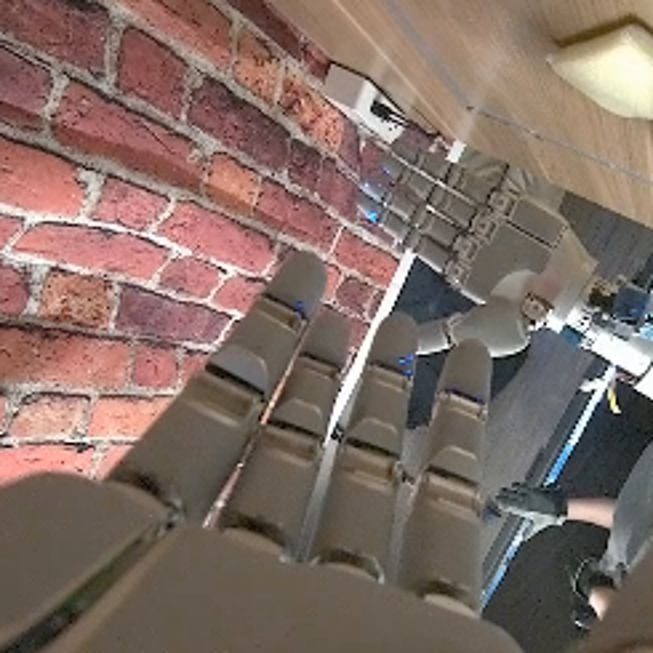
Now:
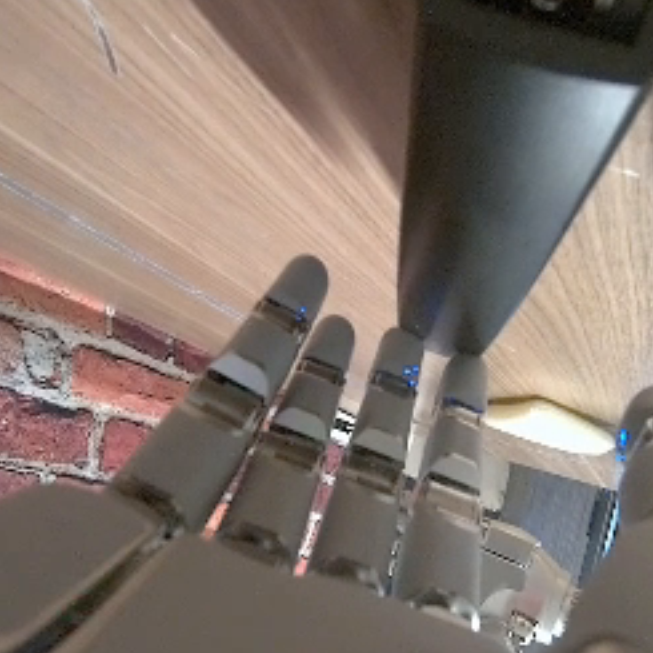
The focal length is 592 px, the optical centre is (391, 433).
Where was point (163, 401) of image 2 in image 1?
[190, 23]
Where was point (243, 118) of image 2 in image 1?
out of view
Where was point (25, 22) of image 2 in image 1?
out of view
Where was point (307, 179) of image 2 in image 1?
out of view
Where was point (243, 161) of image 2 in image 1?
out of view
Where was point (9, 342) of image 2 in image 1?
out of view
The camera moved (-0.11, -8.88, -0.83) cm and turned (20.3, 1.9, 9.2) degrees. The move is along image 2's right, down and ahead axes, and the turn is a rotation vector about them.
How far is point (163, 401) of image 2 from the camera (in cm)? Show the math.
Match in image 1: (190, 23)
Lens distortion: small, but non-square pixels can throw off triangulation
Depth by eye ≈ 76.0 cm
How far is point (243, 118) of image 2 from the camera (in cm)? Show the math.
Match in image 1: out of view, so can't triangulate
Depth by eye ≈ 18.7 cm
